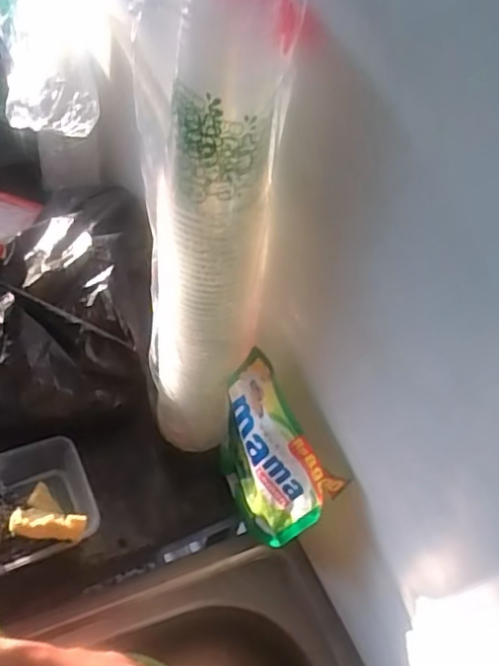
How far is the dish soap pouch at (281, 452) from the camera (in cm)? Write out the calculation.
Opposite edges: (229, 384), (316, 523)
True span ≈ 16.2 cm
Apparent span = √((316 − 229)² + (523 − 384)²) = 164 px
Focal length ≈ 640 px
Distance from the camera = focal length × true span ÷ apparent span = 640 × 16.2 ÷ 164 = 63.2 cm
